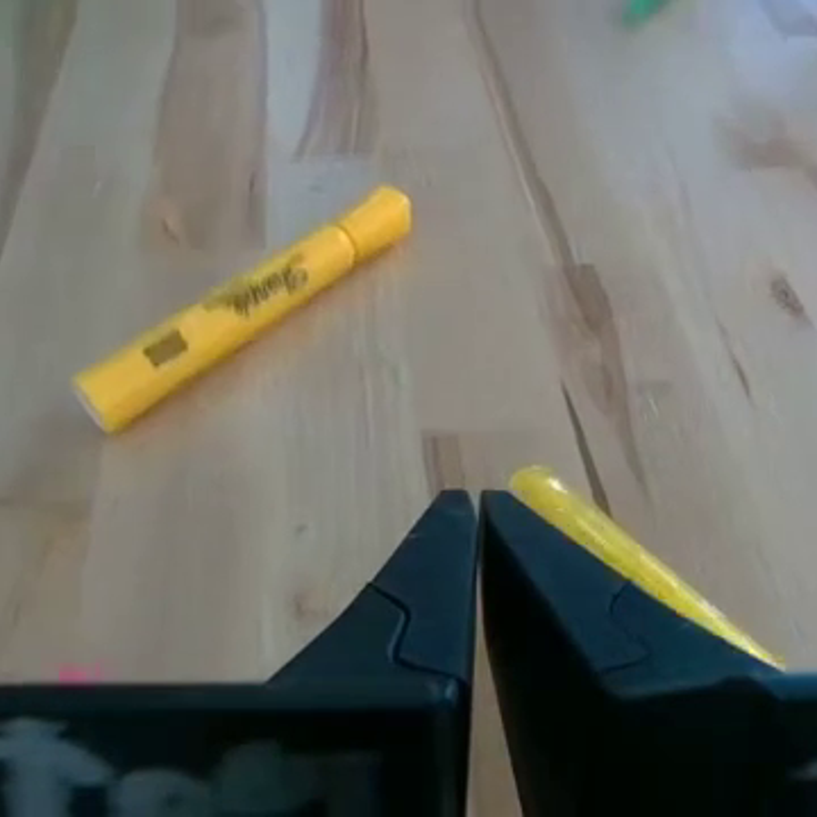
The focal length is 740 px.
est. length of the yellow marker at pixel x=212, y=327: 11.9 centimeters.
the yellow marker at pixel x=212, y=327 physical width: 1.8 centimeters.
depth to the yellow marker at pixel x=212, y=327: 21.1 centimeters.
